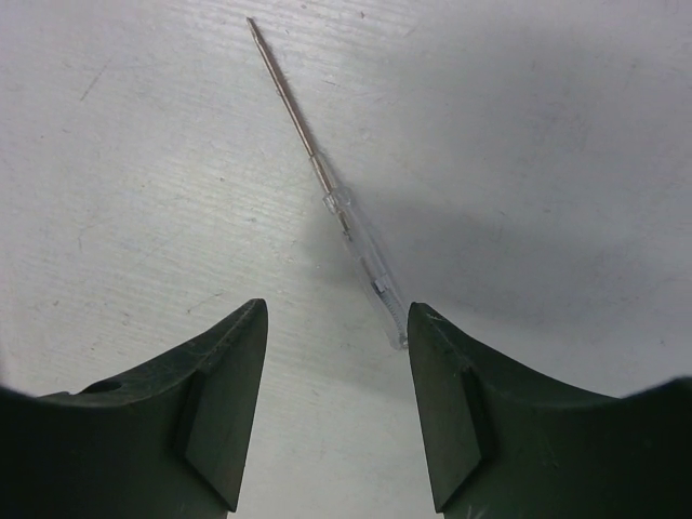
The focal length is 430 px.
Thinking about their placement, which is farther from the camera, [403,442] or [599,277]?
[403,442]

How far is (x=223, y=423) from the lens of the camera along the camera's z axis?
0.095 metres

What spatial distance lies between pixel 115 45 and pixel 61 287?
0.116 meters

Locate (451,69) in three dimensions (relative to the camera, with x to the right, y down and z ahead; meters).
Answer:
(0.037, -0.064, 0.144)

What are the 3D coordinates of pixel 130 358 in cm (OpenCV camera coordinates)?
(-10.8, 5.1, 21.5)

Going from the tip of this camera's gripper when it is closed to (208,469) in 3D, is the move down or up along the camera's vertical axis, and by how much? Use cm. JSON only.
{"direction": "down", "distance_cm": 2.4}

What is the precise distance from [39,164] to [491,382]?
19.7 cm

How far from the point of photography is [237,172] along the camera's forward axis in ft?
0.553

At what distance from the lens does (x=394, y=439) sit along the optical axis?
0.689 ft

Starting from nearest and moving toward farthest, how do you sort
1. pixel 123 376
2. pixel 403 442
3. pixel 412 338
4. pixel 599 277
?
pixel 123 376
pixel 412 338
pixel 599 277
pixel 403 442

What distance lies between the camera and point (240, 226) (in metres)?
0.177

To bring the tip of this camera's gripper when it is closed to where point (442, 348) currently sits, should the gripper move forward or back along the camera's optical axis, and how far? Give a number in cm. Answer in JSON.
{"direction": "back", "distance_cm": 5.0}

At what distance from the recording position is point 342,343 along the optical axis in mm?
193

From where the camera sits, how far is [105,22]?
0.154 m

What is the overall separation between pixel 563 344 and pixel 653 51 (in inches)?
4.36

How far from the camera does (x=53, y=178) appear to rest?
181 mm

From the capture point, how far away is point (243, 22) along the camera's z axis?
0.482 feet

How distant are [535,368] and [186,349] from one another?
14.9 cm

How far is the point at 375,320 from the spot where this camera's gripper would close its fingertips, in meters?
0.041

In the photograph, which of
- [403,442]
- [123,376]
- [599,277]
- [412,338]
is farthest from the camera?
[403,442]

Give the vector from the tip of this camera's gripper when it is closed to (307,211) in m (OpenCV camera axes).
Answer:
(-0.011, -0.037, 0.021)

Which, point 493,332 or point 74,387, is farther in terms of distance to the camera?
point 74,387

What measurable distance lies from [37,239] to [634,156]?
9.79 inches

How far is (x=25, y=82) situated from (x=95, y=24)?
41 millimetres

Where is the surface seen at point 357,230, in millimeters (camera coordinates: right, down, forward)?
(5, -11, 171)

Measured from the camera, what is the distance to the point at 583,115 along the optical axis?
0.469 ft

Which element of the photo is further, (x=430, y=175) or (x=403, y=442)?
(x=403, y=442)
